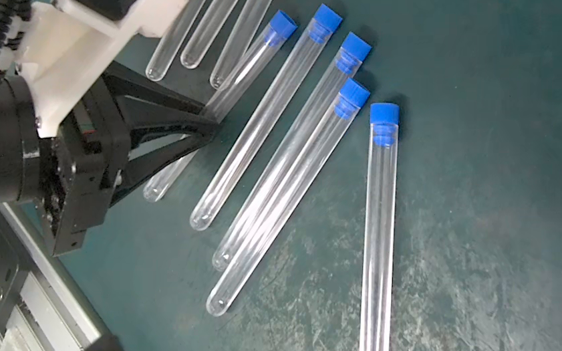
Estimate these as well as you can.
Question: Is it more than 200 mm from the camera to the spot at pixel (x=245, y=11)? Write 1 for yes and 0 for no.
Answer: 1

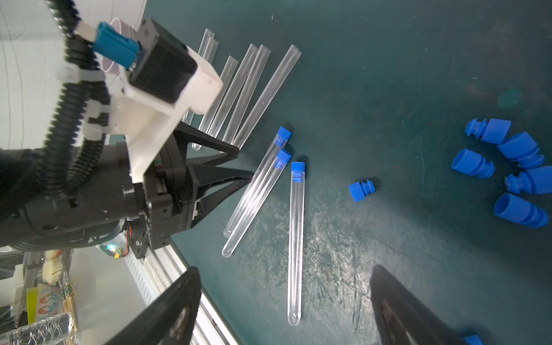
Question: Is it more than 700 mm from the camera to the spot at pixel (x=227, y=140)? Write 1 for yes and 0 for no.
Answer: 0

